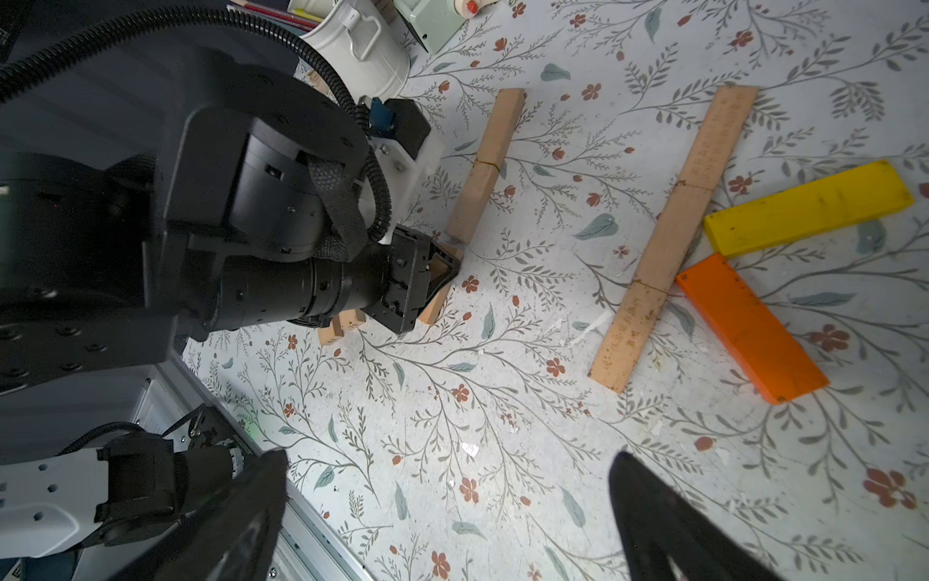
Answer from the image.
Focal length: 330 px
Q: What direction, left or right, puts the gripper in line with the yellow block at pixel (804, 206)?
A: right
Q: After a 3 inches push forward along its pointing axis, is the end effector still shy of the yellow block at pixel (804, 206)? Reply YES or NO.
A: YES
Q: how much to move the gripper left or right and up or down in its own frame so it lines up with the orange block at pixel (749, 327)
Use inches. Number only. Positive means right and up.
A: [+7.4, -1.0]
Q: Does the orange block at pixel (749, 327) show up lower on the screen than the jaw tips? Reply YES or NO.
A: NO
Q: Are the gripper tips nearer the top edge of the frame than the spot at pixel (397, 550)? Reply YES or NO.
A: YES
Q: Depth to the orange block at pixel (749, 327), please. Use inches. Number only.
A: 8.1
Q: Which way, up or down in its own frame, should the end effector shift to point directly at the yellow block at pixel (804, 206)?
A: up
